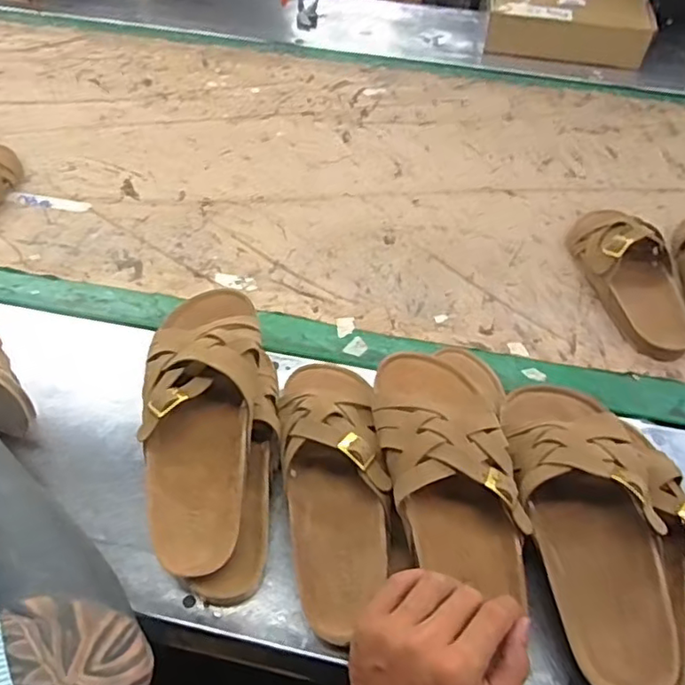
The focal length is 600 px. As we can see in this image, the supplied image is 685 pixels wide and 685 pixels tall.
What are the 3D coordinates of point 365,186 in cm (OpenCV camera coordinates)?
(3.0, -22.4, 89.6)

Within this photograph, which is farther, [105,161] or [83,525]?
[105,161]

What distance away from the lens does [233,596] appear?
462 millimetres

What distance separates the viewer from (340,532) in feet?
1.620

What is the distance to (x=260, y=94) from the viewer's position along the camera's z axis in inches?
42.49

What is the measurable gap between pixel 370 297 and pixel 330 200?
206 mm

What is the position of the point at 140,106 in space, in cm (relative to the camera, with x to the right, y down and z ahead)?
(-34.1, -39.3, 102.1)

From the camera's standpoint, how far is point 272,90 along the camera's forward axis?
1.090m

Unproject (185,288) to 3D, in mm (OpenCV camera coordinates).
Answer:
(-193, -63, 726)

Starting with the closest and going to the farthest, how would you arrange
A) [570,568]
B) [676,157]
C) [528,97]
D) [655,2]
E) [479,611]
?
[479,611], [570,568], [676,157], [528,97], [655,2]

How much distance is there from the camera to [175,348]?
0.519 meters

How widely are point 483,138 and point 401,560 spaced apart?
75.5cm

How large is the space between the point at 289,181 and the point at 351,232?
147 millimetres

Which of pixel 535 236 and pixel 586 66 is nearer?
pixel 535 236

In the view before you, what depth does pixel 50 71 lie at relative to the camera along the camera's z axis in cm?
108.3

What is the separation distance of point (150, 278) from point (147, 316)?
6.3 centimetres

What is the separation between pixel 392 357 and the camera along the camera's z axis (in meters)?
0.546

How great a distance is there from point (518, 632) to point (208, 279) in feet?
1.692

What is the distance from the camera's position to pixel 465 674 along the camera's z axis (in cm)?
36.9

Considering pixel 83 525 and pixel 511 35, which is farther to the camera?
pixel 511 35

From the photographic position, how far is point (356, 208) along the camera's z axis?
85.5 cm

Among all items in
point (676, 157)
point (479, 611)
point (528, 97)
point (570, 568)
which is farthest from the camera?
point (528, 97)

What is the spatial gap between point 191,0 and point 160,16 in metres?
0.094
